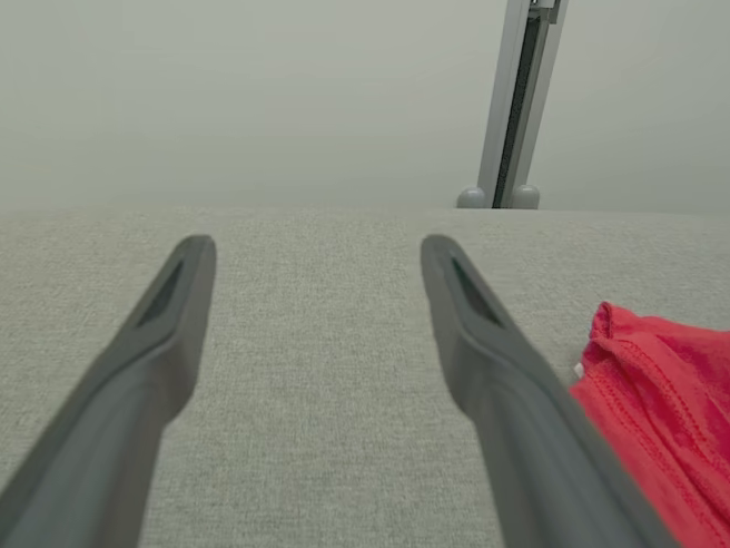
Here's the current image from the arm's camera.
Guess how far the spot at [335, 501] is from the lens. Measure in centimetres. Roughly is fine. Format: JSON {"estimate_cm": 21}
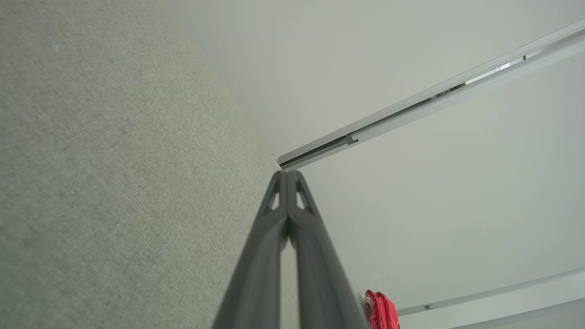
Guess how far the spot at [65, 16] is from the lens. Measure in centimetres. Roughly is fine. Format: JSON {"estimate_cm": 18}
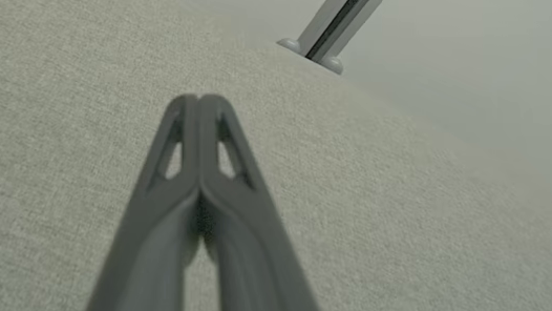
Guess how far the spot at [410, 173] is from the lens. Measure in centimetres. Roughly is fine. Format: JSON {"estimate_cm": 40}
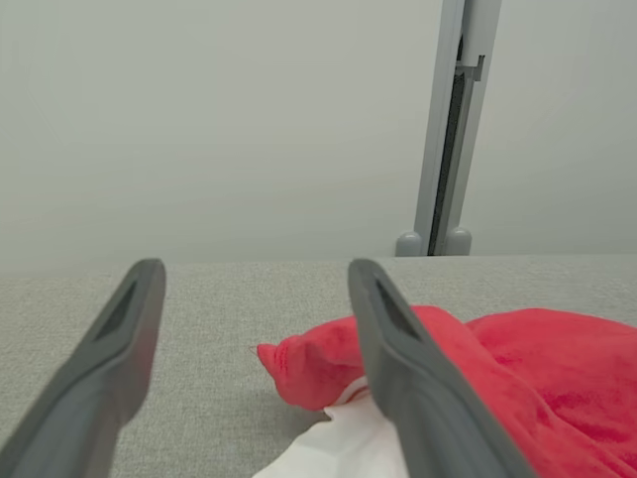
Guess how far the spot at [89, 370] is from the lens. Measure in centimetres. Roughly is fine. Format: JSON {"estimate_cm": 7}
